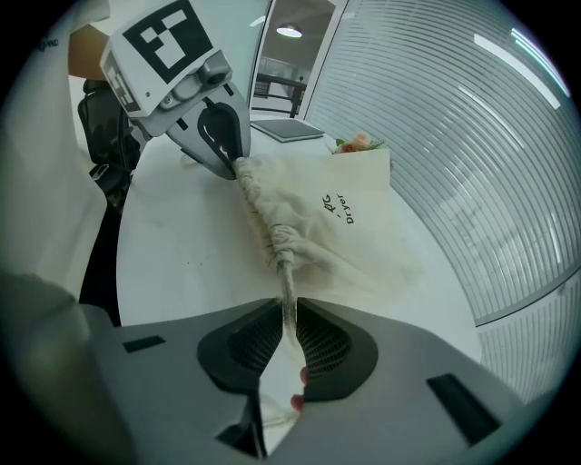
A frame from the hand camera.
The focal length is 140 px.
Input: point <381, 141> vs point <336, 168>, which is further away
A. point <381, 141> B. point <336, 168>
Output: A.
Input: When you look at this picture and think about how far things are from the camera, which would you say is nearer, point <373, 282> or point <351, 173>?
A. point <351, 173> B. point <373, 282>
Output: B.
Input: Compared with point <251, 258>, is point <236, 292> farther from the camera?
A. No B. Yes
Output: A.
Input: Quick one: depth of point <239, 148>?
A. 93 mm B. 151 mm
Output: B.
